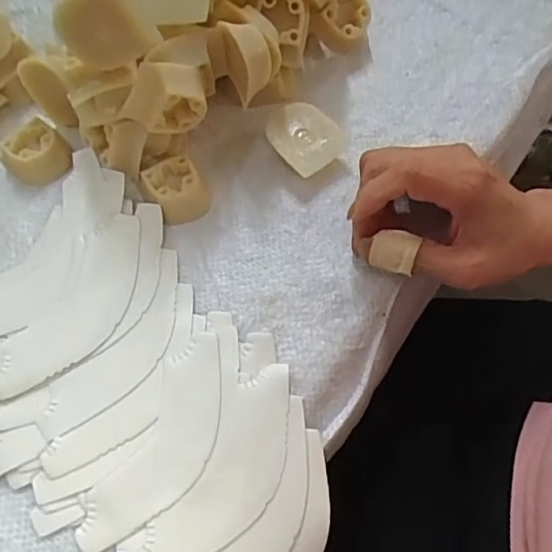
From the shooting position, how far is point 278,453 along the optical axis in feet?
0.899

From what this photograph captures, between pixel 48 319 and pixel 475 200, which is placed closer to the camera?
pixel 475 200

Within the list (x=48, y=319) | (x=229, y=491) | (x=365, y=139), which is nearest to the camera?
(x=229, y=491)

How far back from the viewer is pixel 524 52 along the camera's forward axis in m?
0.387

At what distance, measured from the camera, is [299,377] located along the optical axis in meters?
0.294

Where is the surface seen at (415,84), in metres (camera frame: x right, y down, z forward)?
(0.093, -0.128, 0.378)

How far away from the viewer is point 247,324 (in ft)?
1.007

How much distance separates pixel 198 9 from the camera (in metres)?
0.293

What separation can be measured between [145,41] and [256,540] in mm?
249

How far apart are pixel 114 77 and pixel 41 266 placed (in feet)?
0.372

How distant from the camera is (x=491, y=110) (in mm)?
364

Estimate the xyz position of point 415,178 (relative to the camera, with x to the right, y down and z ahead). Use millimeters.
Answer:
(67, -46, 269)

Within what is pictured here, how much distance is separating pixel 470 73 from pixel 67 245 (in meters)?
0.283

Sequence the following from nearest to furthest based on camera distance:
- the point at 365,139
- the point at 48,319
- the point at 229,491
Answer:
the point at 229,491
the point at 48,319
the point at 365,139

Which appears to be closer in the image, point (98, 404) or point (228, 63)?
point (98, 404)

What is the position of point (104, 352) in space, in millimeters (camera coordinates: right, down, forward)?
(-91, 41, 295)

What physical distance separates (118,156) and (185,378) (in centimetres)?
13.6

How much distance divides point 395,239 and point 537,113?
0.621 feet

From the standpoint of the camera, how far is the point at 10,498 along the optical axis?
273 mm

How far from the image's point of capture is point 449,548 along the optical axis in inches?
15.94

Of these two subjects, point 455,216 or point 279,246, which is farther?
point 279,246

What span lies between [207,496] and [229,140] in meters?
0.220

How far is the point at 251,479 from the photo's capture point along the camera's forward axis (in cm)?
26.9
